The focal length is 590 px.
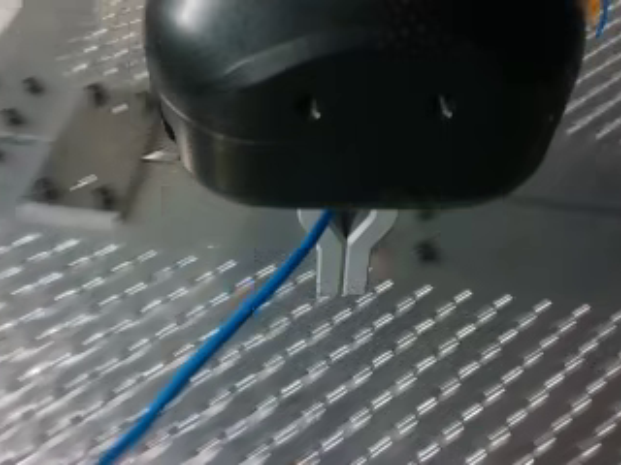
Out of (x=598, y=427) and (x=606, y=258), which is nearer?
(x=598, y=427)

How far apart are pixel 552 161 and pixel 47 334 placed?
29.9 centimetres

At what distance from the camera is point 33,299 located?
0.883 feet

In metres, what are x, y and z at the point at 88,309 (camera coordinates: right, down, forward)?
(-0.102, 0.035, 0.268)

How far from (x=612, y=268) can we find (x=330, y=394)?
0.565 ft

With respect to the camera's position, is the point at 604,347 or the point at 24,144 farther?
the point at 24,144

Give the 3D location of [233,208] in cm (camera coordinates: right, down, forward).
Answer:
(-4.1, -1.3, 31.7)

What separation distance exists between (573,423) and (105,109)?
11.71 inches

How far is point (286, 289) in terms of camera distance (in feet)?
0.94

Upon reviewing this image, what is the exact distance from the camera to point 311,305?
28.3 cm

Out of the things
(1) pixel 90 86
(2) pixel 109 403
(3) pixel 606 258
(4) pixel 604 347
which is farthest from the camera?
(1) pixel 90 86

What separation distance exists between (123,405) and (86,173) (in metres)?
0.14

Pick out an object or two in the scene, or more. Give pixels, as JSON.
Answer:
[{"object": "blue cable", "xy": [206, 347]}]

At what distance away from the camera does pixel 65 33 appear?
1.322 ft

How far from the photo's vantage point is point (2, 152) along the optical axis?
1.072 ft

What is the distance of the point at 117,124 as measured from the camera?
34.3 centimetres

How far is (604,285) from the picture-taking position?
12.18 inches

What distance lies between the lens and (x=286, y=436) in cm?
24.0
